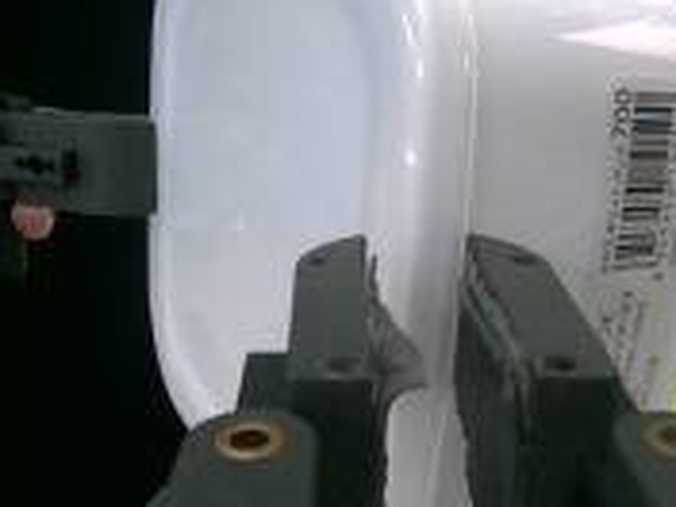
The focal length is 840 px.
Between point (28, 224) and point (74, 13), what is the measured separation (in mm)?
984

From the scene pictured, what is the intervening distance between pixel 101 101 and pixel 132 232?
0.192m

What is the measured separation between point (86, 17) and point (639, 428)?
46.69 inches

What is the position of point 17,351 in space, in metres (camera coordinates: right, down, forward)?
(-0.457, 0.140, 1.192)

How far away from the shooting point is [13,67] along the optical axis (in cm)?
112.2

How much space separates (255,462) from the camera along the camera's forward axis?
6.6cm

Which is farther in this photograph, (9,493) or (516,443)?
(9,493)

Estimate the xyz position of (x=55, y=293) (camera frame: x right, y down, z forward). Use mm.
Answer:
(-403, 58, 1196)

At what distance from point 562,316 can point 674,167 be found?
0.229 ft

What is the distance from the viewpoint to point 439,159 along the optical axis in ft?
0.325

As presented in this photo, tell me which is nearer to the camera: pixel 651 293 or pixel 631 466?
pixel 631 466

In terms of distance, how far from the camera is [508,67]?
113 mm

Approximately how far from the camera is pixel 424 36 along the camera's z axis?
0.320 feet

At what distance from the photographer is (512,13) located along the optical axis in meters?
0.117

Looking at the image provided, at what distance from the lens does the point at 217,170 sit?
182 millimetres

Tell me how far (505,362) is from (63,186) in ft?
0.500

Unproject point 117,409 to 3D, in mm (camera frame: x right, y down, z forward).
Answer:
(-343, 242, 1300)

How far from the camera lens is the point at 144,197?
0.206m

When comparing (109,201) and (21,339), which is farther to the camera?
(21,339)

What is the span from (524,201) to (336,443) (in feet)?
0.190

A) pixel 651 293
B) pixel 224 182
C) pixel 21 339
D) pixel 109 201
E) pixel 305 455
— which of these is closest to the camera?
pixel 305 455

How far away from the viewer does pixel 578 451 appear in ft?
0.250

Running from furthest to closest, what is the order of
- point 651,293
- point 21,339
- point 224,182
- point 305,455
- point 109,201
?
point 21,339, point 109,201, point 224,182, point 651,293, point 305,455
